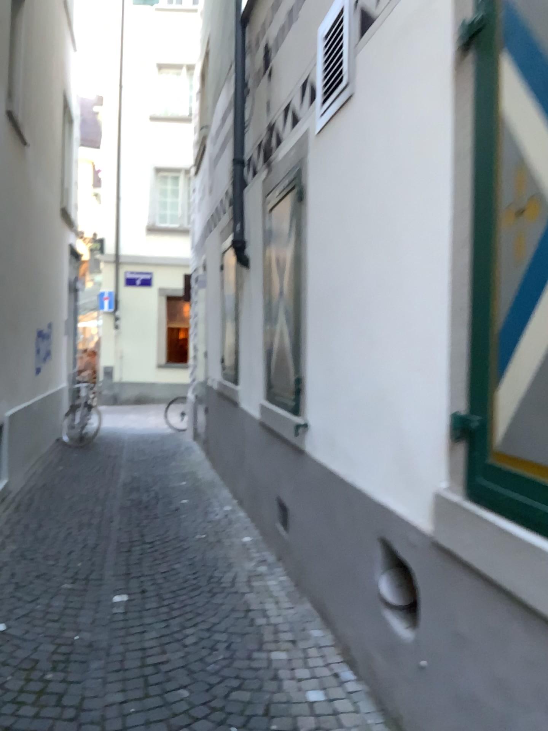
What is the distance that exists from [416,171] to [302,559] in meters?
2.34

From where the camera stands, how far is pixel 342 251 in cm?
289

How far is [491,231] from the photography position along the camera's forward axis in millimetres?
1654

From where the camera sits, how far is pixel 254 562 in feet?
12.9

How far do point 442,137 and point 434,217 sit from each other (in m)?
0.25

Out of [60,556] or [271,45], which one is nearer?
[60,556]

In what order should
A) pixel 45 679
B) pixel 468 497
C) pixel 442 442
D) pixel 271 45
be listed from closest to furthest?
pixel 468 497 → pixel 442 442 → pixel 45 679 → pixel 271 45

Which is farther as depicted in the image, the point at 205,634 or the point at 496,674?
the point at 205,634

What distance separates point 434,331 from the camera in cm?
199

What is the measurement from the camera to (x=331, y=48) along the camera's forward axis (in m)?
3.06

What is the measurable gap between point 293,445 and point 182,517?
1.65 m

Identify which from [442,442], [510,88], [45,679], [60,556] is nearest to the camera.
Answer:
[510,88]

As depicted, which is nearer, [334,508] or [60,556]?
[334,508]

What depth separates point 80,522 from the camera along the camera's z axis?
4730 millimetres

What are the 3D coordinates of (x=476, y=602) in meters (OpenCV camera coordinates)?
(0.56, 0.68, 1.69)

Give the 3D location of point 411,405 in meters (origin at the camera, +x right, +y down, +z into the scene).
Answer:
(0.49, 0.17, 2.15)

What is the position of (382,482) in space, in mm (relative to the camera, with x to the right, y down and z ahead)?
(429, 490, 2398)

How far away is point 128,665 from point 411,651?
1.29 metres

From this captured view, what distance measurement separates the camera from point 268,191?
4.39 metres

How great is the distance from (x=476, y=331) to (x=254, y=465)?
3392 millimetres

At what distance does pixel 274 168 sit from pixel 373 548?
2.76 metres

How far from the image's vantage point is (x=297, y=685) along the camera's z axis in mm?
2492

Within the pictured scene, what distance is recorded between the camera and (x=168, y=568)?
151 inches
